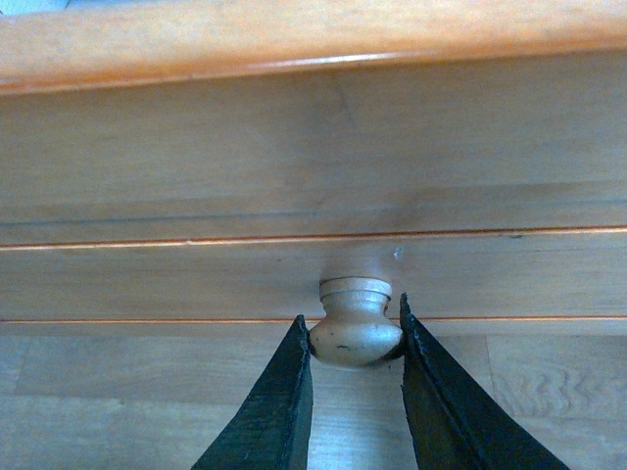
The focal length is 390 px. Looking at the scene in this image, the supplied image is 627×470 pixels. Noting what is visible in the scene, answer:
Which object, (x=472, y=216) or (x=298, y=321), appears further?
(x=298, y=321)

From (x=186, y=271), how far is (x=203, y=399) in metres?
0.383

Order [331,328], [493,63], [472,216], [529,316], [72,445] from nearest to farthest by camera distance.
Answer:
[493,63] → [472,216] → [331,328] → [529,316] → [72,445]

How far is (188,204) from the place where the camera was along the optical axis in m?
0.062

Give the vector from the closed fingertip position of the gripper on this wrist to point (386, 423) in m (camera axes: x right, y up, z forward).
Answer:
(0.064, -0.160, 0.284)

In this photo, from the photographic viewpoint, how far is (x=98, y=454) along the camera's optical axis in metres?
0.406

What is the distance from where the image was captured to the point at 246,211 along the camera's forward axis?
0.207 ft

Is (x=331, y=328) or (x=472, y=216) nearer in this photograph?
(x=472, y=216)

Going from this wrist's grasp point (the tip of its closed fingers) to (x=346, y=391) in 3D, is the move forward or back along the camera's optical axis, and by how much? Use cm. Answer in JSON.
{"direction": "forward", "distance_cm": 30.3}

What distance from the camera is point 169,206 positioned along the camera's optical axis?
6.2 centimetres

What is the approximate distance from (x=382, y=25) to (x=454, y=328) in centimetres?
11.0

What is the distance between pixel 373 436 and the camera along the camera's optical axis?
0.381 meters

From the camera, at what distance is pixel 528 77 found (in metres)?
0.043

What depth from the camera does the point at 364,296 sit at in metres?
0.089

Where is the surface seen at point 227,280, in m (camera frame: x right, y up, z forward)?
(-0.020, -0.009, 0.090)

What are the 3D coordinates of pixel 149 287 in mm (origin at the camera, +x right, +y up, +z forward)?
(-40, -12, 95)

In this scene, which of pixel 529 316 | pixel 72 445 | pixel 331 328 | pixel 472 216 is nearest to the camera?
pixel 472 216

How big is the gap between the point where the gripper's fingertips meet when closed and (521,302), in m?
0.047

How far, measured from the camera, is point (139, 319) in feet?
0.425

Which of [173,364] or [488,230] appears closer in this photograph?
[488,230]

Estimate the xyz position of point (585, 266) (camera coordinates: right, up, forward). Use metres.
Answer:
(0.055, -0.006, 0.079)

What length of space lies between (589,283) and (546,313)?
0.027m

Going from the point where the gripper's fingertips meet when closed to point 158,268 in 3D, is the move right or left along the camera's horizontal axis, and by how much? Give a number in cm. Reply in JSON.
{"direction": "left", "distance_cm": 4.1}

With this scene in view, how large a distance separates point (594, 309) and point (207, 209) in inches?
4.22

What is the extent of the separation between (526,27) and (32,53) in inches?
2.27

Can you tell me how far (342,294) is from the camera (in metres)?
0.089

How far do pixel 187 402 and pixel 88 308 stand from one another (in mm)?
346
